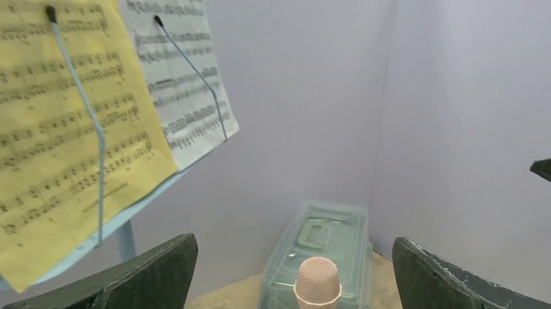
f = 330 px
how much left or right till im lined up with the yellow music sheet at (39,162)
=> About 20.3 centimetres to the left.
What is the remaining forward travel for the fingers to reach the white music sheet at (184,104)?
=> Around 30.1 centimetres forward.
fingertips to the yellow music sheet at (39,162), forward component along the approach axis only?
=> Around 10.4 centimetres forward.
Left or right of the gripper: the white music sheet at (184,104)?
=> The answer is left.
